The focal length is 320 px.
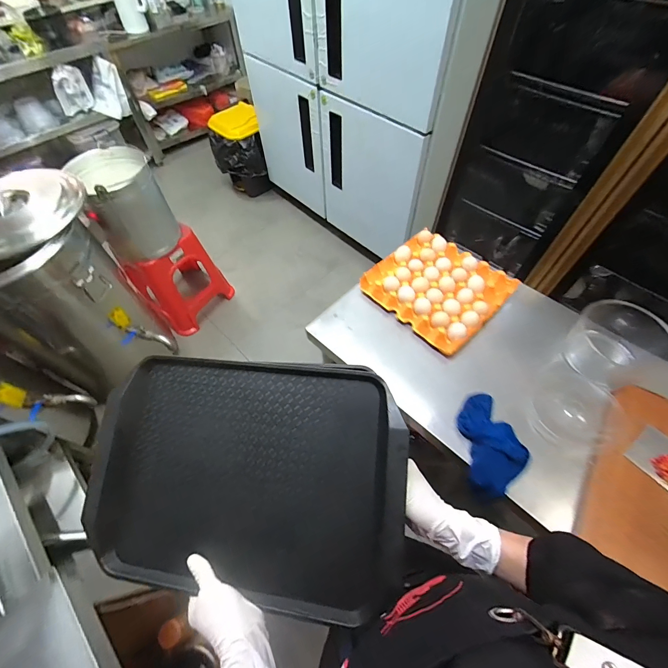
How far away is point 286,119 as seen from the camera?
1664 millimetres

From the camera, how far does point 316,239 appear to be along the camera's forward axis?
197.8 cm

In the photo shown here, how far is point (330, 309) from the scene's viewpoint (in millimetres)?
826

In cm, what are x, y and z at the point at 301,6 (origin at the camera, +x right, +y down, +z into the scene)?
(-12.4, -123.5, 120.6)

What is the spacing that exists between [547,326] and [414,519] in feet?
1.99

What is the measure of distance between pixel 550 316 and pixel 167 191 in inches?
96.55

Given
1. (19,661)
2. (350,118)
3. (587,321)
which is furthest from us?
(350,118)

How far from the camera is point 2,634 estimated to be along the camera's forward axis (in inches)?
20.96

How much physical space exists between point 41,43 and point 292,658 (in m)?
2.97

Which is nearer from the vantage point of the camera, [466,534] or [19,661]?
[466,534]

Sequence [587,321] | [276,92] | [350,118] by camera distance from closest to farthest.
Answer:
[587,321] → [350,118] → [276,92]

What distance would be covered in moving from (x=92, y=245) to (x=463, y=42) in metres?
1.44

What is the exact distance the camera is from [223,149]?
6.539ft

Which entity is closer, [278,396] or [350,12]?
[278,396]

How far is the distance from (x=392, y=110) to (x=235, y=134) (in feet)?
3.78

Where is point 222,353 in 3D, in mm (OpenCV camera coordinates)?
(-566, 99, 1627)

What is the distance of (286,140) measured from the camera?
5.819 feet

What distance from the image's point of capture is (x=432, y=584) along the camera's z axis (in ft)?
1.17

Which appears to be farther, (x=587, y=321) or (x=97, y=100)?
(x=97, y=100)

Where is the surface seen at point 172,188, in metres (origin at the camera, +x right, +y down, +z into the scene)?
(-1.145, -1.033, 2.271)

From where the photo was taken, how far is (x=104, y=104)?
6.767 feet

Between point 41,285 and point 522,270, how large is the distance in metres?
1.91

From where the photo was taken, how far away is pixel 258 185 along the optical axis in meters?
2.16
